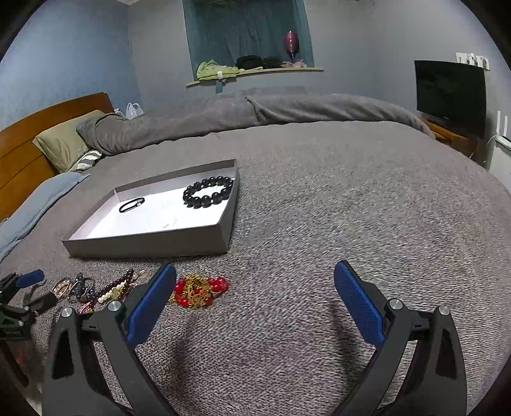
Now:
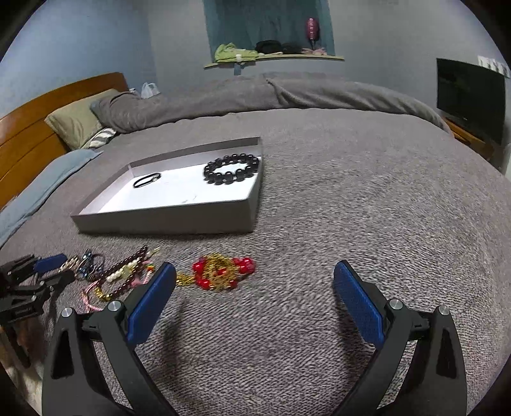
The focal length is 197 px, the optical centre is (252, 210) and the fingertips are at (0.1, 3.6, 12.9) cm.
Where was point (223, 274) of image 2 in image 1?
[199, 292]
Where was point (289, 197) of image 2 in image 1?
[262, 217]
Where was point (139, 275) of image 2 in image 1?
[127, 295]
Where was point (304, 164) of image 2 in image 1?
[278, 183]
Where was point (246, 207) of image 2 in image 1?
[218, 231]
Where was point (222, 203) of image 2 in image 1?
[196, 228]
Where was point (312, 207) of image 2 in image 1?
[282, 226]
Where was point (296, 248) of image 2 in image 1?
[265, 266]
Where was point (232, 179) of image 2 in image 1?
[209, 202]
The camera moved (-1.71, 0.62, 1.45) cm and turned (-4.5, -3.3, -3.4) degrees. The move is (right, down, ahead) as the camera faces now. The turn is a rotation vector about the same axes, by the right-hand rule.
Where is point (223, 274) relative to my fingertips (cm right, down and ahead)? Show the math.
In image 1: (199, 292)
Lens distortion: too large to triangulate
Estimated depth ~ 14.1 cm
Right of the camera ~ -2.2 cm
Down from the camera ~ 4.8 cm
From the fingertips = (right, down, depth) - fingertips = (-2.2, 4.8, 14.1) - (0.1, 3.6, 12.9) = (-2.3, 1.2, 1.2) cm
Would closing now pinch that exact spot? maybe
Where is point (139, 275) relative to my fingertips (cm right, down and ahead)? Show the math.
In image 1: (127, 295)
Lens distortion: too large to triangulate
Estimated depth ~ 15.0 cm
Right of the camera ~ -10.2 cm
Down from the camera ~ 5.9 cm
From the fingertips = (right, down, depth) - fingertips = (-10.2, 5.9, 15.0) - (0.1, 3.6, 12.9) = (-10.3, 2.3, 2.1) cm
Would closing now pinch that exact spot? no
